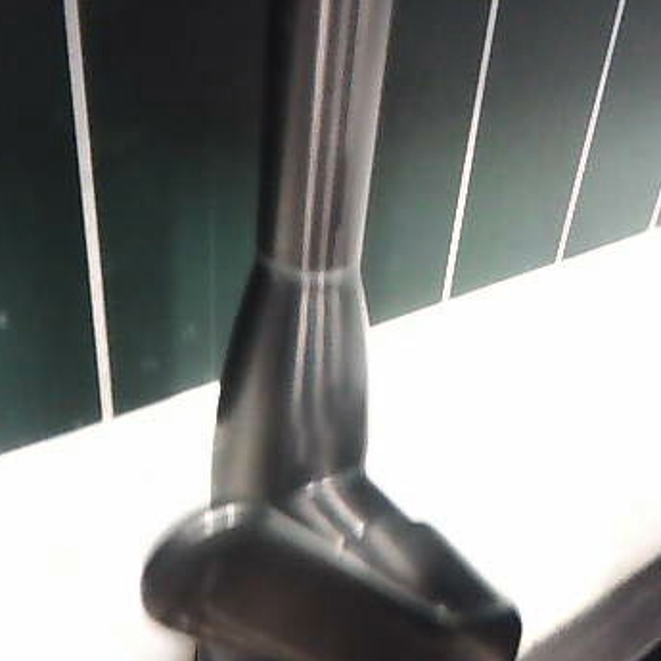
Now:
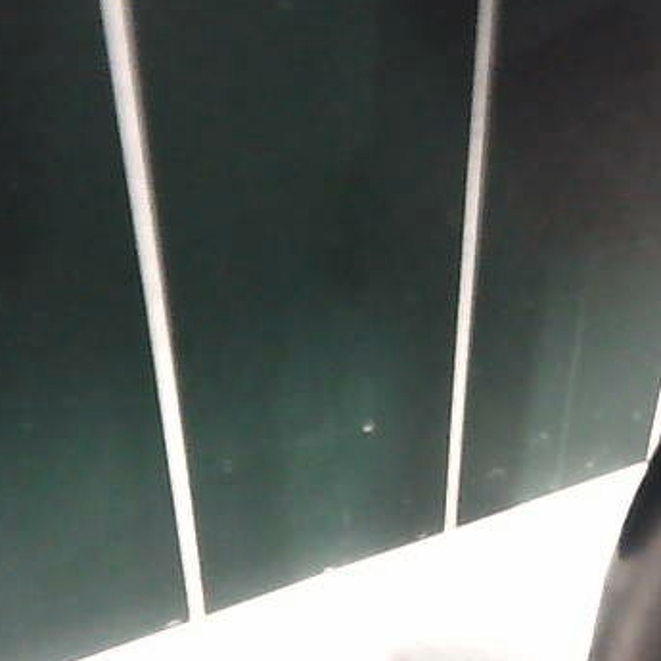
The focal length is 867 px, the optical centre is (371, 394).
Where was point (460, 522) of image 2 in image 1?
[118, 411]
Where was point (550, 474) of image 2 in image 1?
[202, 367]
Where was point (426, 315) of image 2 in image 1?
[49, 213]
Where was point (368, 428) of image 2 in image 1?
[3, 320]
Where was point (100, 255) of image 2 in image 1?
out of view
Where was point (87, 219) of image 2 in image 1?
out of view
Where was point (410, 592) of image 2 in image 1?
[68, 478]
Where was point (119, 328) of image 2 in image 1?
out of view
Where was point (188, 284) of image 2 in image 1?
out of view
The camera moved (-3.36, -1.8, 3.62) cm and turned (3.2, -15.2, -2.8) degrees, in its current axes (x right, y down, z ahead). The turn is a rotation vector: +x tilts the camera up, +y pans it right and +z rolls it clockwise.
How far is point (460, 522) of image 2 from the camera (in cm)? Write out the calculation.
Match in image 1: (118, 411)
Lens distortion: small
Without the rotation = (118, 411) rotated by (-3.2, 15.2, 2.8) degrees = (353, 452)
Shift in x = 353 - 460 = -107 px
Pixels from centre = 353 - 371 = -18 px
Depth = (focal length * move right - pixels from centre * move ahead) / shift = (867 * (-3.36) - (-18) * 3.62) / (-107) = (-2913.12 - (-65.16)) / (-107) = -2847.96 / (-107) = 26.6 cm
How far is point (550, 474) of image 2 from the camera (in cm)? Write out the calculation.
Match in image 1: (202, 367)
Lens distortion: small
Without the rotation = (202, 367) rotated by (-3.2, 15.2, 2.8) degrees = (435, 413)
Shift in x = 435 - 550 = -115 px
Pixels from centre = 435 - 371 = 64 px
Depth = (focal length * move right - pixels from centre * move ahead) / shift = (867 * (-3.36) - 64 * 3.62) / (-115) = (-2913.12 - 231.68) / (-115) = -3144.8 / (-115) = 27.3 cm
